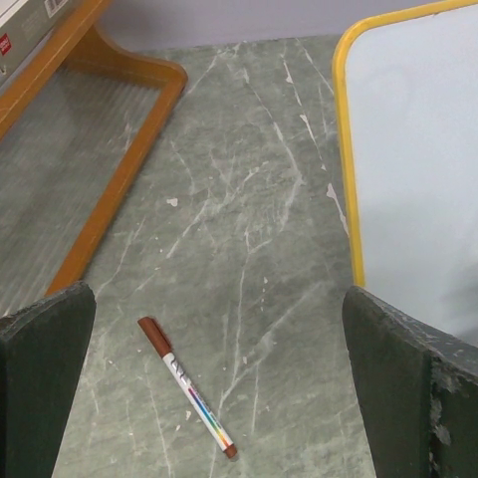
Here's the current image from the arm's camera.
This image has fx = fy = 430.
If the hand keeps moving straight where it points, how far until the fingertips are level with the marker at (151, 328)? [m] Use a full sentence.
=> Along the tool axis, the marker at (151, 328) sits beyond the tool tip by 0.105m.
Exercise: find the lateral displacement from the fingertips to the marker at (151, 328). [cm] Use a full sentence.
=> The TCP must translate sideways to align with the marker at (151, 328), by 7.0cm left.
